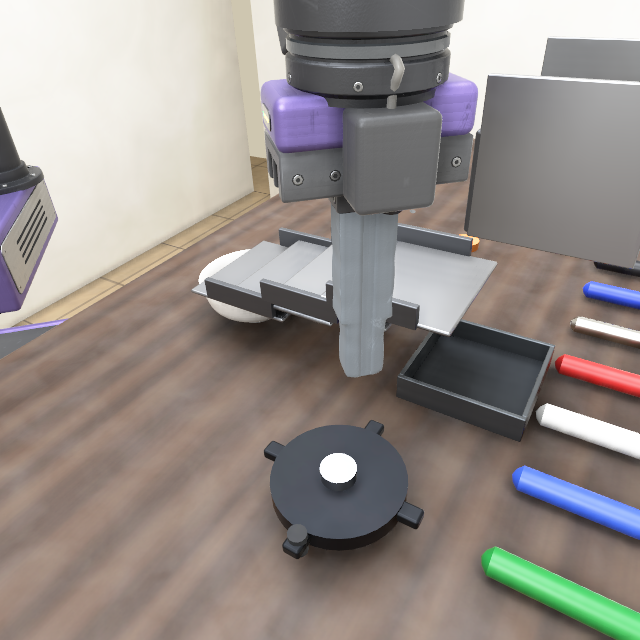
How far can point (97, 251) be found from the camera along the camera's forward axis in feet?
7.143

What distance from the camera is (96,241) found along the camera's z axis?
7.086ft

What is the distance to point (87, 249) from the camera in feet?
6.999

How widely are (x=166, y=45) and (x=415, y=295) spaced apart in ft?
7.311

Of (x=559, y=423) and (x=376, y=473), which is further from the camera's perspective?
(x=559, y=423)

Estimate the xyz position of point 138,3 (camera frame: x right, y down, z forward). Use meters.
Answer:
(-0.707, -1.232, 2.029)

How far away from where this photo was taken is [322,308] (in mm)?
422

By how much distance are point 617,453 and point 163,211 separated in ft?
7.642

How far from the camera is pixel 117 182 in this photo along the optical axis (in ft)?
7.116

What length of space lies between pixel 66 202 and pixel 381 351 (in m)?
2.043

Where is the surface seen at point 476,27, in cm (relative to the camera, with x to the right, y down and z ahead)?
(54.0, -101.0, 179.9)

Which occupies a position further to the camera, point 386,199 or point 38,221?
point 38,221

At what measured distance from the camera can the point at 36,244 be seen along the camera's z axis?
0.619 m

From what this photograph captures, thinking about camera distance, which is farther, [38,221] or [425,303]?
[38,221]

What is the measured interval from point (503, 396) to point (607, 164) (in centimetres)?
22.7

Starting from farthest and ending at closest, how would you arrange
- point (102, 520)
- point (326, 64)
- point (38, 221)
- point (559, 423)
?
1. point (38, 221)
2. point (559, 423)
3. point (102, 520)
4. point (326, 64)

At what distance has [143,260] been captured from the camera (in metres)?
2.336

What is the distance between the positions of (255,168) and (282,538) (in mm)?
3162

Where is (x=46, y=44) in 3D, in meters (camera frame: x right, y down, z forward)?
(-0.932, -0.939, 1.776)

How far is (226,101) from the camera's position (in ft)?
8.471

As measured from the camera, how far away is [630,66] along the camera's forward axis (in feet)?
1.118

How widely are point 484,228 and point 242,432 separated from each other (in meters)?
0.244

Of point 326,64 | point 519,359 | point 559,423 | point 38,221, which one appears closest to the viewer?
point 326,64
